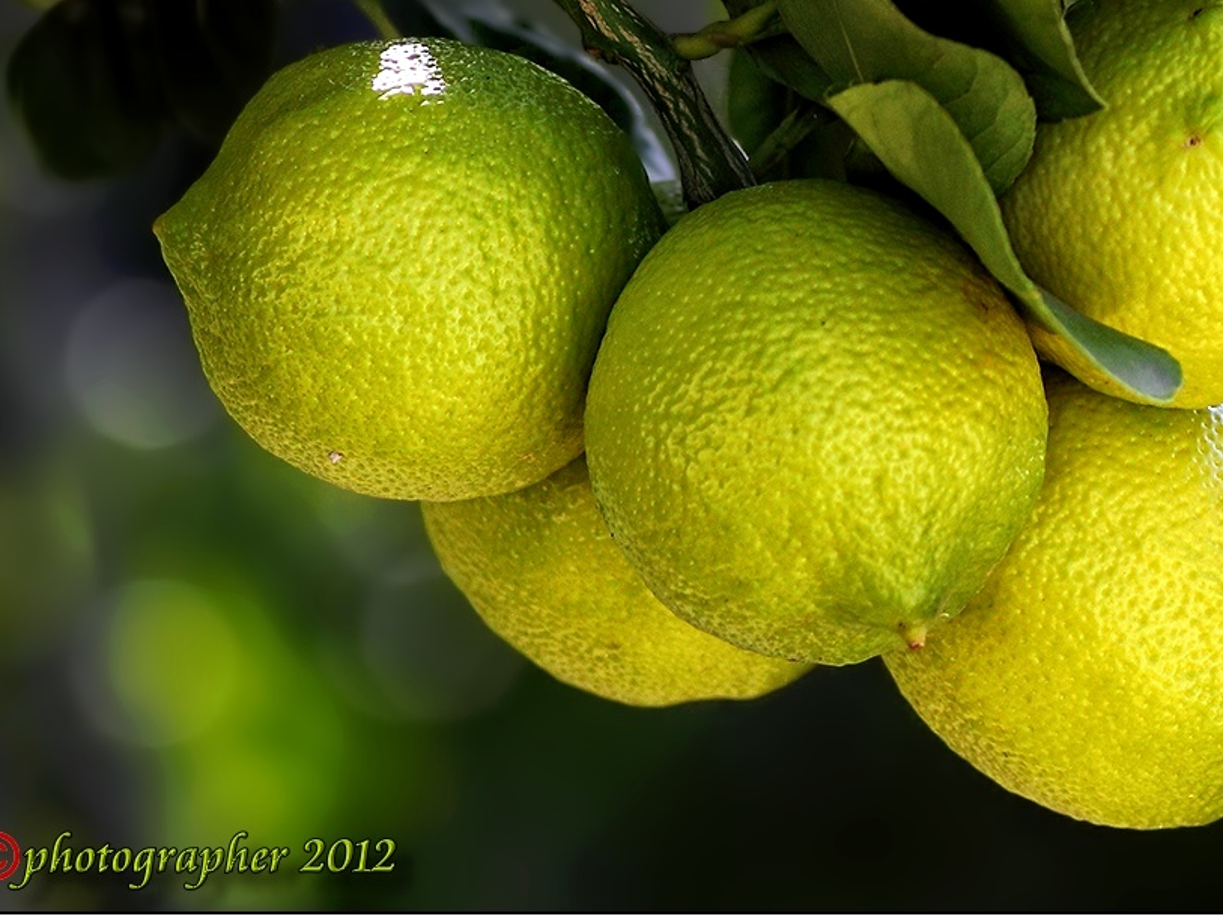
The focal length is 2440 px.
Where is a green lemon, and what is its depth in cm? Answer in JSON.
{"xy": [412, 266], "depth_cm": 32.3}
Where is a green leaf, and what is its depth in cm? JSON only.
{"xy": [983, 227], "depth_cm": 29.9}
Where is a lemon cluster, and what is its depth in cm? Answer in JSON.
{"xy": [862, 382], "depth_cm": 30.4}
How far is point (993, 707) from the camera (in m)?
0.345
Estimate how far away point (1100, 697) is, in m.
0.337
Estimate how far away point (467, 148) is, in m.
0.329
